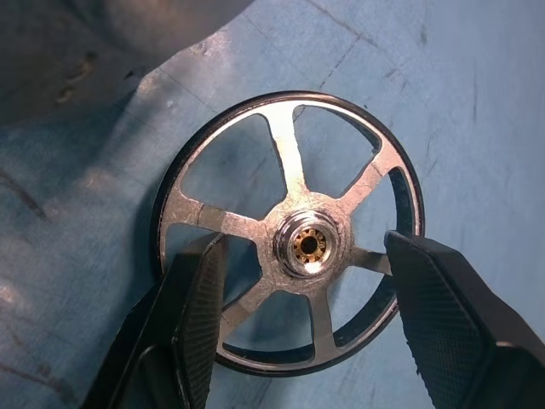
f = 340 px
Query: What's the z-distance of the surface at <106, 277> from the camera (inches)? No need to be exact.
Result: around 4in
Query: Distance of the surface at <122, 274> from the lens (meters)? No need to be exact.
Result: around 0.09m
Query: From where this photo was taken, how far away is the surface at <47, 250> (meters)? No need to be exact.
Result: around 0.08m
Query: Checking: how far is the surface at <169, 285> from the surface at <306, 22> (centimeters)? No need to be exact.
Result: around 12cm
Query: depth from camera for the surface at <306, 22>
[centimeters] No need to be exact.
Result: around 14cm
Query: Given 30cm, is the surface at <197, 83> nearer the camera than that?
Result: yep
